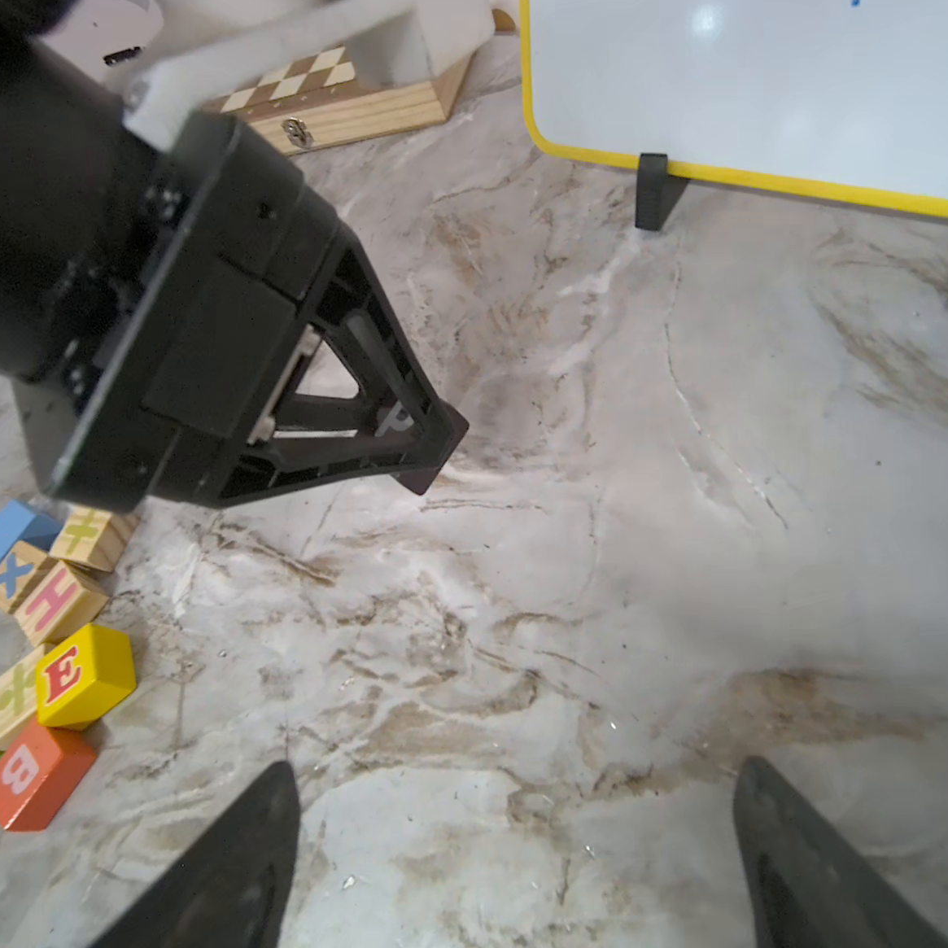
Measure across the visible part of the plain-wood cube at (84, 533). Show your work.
Real size ≈ 3.3 cm
Edge pixels: (62, 526), (125, 547)
Size in the image = √((125 − 62)² + (547 − 526)²) = 66 px
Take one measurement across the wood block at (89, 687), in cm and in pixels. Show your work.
Real size ≈ 3.3 cm
Edge pixels: (59, 645), (107, 711)
Size in the image = √((107 − 59)² + (711 − 645)²) = 82 px
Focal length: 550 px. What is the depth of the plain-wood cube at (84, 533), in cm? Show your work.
Depth = focal length × real size / size in the image = 550 × 3.3 / 66 = 27.5 cm
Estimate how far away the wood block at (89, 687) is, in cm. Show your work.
Depth = focal length × real size / size in the image = 550 × 3.3 / 82 = 22.1 cm
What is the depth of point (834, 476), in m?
0.189
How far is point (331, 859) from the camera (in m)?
0.179
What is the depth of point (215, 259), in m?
0.086
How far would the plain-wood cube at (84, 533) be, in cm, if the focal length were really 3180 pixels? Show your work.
Depth = focal length × real size / size in the image = 3180 × 3.3 / 66 = 159.0 cm
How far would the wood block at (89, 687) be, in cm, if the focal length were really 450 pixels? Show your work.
Depth = focal length × real size / size in the image = 450 × 3.3 / 82 = 18.1 cm
